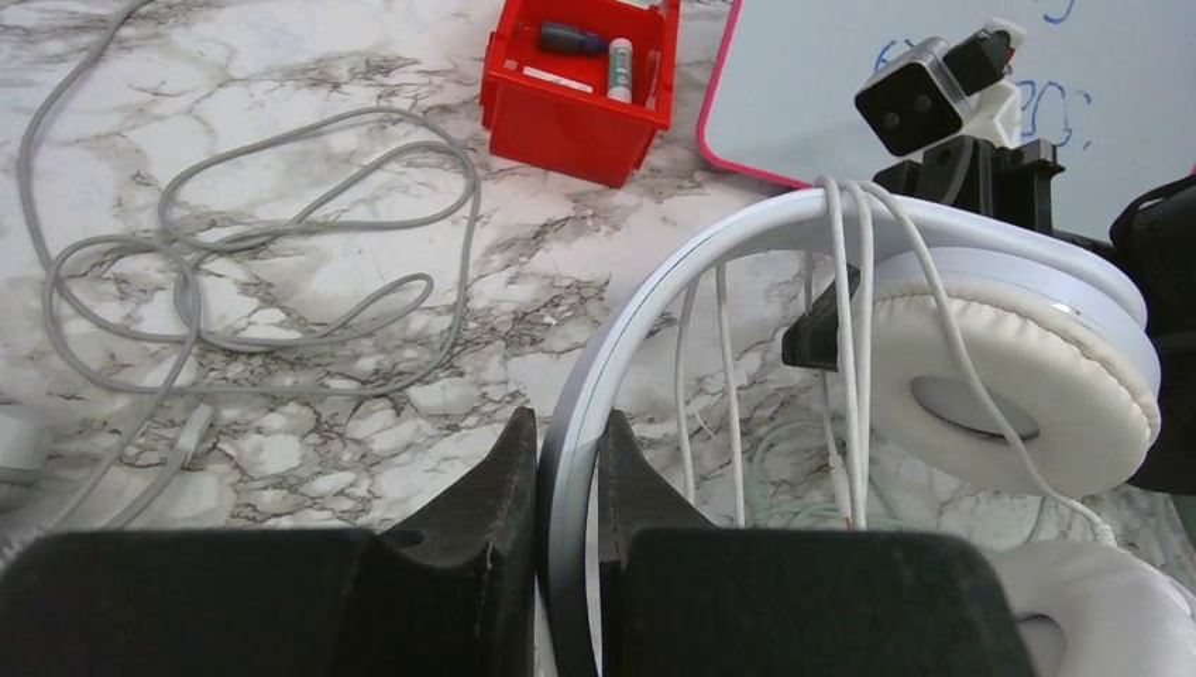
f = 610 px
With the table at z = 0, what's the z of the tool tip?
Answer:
The drop is 8.1 inches.
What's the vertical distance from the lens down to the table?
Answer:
It's 13.6 inches up.
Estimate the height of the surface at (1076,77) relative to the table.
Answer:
It's 5.0 inches up.
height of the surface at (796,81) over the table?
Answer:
Its height is 3.0 inches.
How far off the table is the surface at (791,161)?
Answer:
It's 1.4 inches up.
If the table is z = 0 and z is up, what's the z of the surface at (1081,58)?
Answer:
It's 5.3 inches up.
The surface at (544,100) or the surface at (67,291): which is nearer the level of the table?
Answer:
The surface at (67,291) is lower.
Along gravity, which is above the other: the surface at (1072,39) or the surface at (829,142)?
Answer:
It's the surface at (1072,39).
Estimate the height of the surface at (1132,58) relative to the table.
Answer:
Its height is 5.6 inches.
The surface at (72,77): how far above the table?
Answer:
It's 0.0 inches up.
